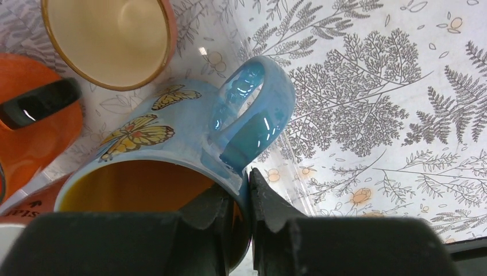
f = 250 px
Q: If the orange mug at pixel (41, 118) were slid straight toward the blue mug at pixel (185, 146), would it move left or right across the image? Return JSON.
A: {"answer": "right"}
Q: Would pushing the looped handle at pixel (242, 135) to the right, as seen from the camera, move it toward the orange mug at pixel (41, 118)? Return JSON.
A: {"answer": "no"}
